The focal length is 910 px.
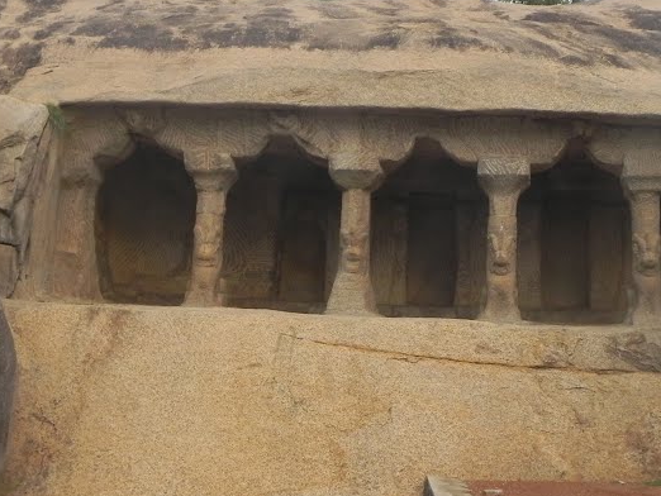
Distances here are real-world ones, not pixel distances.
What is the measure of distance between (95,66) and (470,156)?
16.3 ft

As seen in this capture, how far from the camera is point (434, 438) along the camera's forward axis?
8.17 m

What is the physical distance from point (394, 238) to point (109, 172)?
4216 millimetres

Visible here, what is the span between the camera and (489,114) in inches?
426

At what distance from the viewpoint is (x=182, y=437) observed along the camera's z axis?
8.03 metres

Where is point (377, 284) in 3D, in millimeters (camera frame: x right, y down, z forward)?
(714, 535, 13472)

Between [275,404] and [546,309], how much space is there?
6129 millimetres

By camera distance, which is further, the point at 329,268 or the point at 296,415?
the point at 329,268

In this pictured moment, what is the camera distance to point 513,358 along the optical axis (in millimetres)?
9106

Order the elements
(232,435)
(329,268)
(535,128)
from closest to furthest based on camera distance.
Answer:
(232,435) → (535,128) → (329,268)

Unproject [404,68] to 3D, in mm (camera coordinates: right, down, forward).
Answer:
(914, -2198, 11098)

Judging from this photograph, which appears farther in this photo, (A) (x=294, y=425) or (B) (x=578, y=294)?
(B) (x=578, y=294)

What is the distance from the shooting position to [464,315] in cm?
1309

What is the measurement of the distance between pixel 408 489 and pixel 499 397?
149 centimetres

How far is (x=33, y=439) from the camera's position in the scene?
796cm

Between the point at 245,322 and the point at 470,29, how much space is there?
5.27 meters

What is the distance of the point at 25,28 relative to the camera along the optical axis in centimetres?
1282

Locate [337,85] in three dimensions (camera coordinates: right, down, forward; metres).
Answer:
(0.09, -1.97, 11.01)

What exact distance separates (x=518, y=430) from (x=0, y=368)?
4.51 m

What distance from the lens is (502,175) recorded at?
10914mm

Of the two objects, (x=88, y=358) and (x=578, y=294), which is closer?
(x=88, y=358)

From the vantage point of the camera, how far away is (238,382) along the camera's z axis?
339 inches

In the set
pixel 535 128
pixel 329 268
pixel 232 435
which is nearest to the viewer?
pixel 232 435
